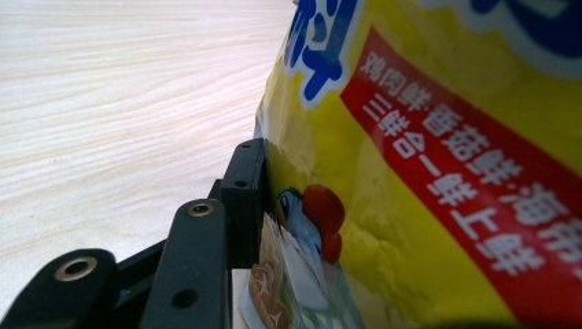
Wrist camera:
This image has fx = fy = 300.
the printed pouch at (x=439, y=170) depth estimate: 4.9 centimetres.
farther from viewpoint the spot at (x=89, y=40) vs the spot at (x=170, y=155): The spot at (x=89, y=40).
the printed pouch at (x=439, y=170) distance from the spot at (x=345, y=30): 3.5 centimetres.
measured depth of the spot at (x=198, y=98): 23.6 centimetres.
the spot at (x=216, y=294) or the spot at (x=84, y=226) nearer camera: The spot at (x=216, y=294).
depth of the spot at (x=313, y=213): 6.9 centimetres.
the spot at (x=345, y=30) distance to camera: 6.3 centimetres.
